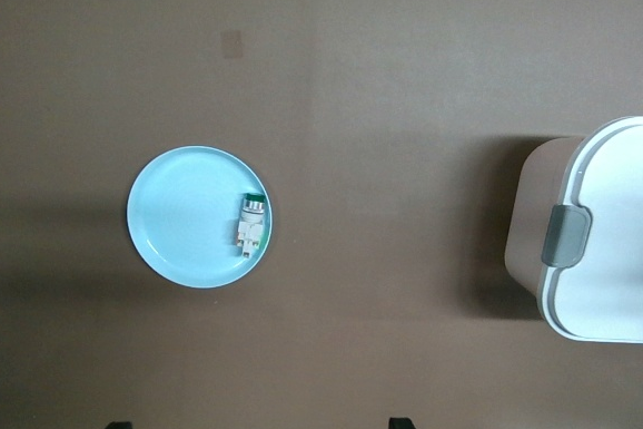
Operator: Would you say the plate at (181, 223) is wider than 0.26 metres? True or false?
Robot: False
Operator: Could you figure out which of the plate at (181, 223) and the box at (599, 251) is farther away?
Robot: plate
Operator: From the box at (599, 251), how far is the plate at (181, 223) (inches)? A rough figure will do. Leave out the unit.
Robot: 19
